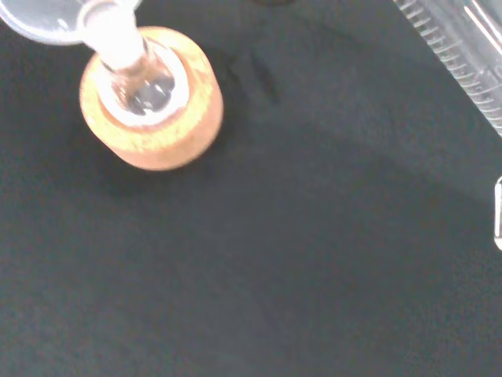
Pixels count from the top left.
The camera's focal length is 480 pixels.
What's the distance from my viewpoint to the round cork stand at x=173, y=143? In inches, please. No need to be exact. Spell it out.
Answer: Eleven inches
